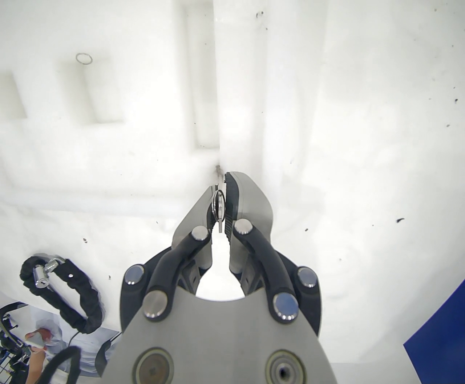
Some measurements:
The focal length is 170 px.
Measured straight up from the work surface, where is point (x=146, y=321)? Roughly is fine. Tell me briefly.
Its height is 134 millimetres.

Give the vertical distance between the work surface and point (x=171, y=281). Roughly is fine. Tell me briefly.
Its height is 121 millimetres.

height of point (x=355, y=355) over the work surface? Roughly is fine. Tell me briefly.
It's 0 millimetres up.

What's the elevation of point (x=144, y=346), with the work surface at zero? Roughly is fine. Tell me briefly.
It's 140 millimetres up.

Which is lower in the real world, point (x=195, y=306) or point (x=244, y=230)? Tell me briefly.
It's point (x=244, y=230).

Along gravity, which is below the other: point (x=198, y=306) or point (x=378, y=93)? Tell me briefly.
Point (x=378, y=93) is lower.

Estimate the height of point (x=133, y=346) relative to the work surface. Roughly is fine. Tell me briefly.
Its height is 141 millimetres.

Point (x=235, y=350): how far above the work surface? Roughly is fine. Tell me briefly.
It's 137 millimetres up.

